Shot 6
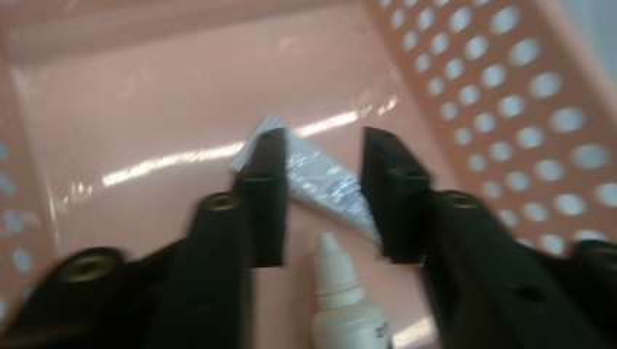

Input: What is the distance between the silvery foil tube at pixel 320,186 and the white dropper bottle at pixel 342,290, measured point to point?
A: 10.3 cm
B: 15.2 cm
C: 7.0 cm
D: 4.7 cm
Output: D
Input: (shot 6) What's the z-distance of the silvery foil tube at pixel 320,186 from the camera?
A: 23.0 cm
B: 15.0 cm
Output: B
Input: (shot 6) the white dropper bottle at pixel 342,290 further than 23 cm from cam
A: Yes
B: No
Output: B
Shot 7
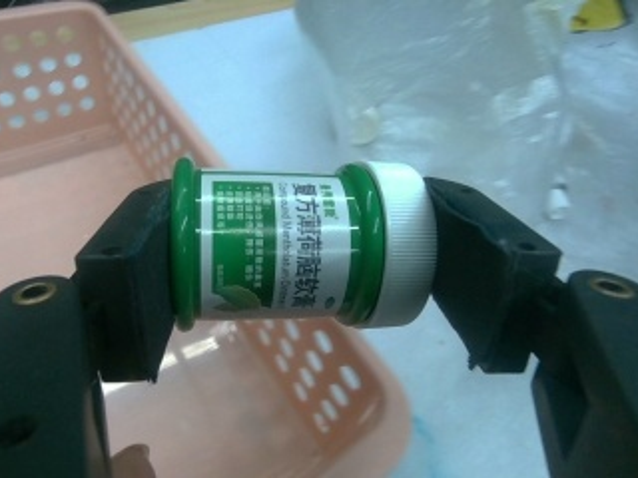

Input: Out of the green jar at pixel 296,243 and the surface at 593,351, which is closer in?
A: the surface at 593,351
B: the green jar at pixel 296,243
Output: A
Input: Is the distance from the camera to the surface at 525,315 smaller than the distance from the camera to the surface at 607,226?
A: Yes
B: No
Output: A
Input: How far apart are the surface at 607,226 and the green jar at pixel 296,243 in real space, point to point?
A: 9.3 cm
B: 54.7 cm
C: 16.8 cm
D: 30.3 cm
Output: D
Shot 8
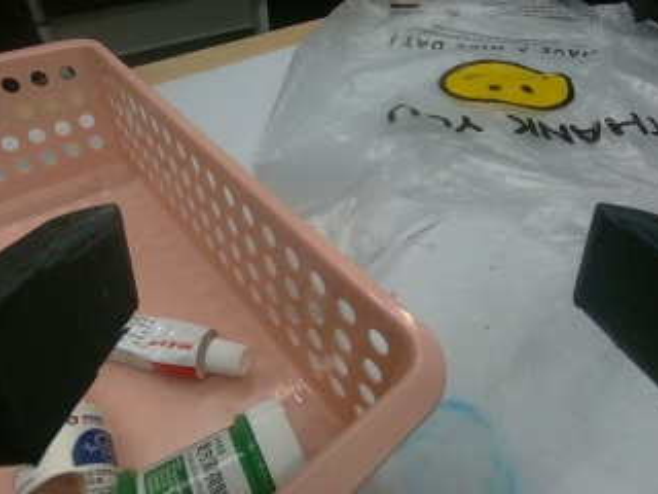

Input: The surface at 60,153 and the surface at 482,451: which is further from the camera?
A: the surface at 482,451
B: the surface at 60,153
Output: B
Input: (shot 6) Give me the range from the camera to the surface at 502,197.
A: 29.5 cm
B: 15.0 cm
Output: B
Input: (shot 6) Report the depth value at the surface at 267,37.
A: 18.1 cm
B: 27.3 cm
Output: A
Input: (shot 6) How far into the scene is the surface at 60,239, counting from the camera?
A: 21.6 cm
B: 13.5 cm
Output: B
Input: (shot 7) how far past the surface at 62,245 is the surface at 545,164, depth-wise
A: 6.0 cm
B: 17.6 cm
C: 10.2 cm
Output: C
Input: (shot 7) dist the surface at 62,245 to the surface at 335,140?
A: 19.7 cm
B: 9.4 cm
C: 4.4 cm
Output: A
